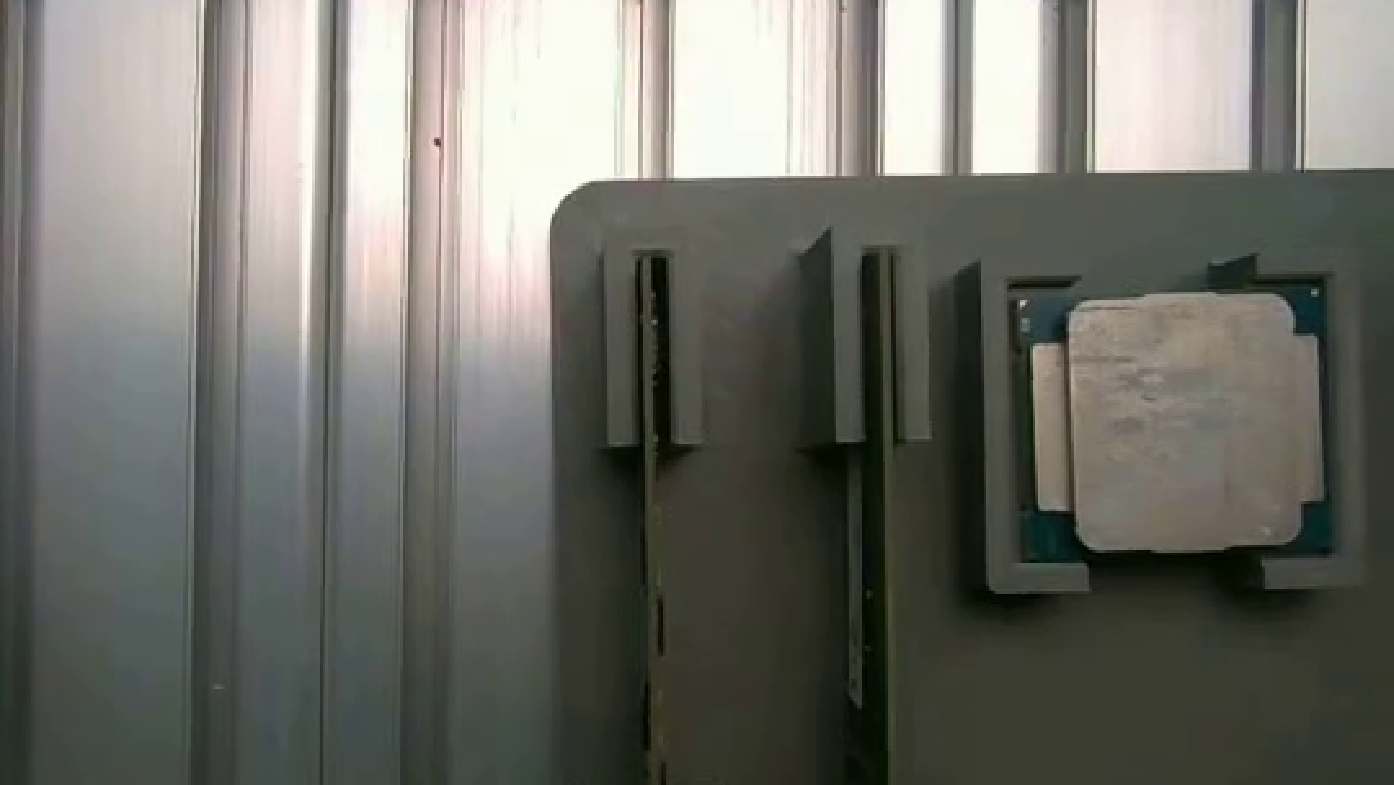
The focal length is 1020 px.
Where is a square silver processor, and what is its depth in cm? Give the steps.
Location: (1191, 386)
Endpoints: (1190, 292), (1199, 550)
Size in the image = √((1199 - 1190)² + (550 - 292)²) = 258 px
Real size ≈ 4.3 cm
Depth = focal length × real size / size in the image = 1020 × 4.3 / 258 = 17.0 cm
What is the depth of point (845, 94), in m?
0.194
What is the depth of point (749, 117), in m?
0.192
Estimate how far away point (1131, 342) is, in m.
0.169
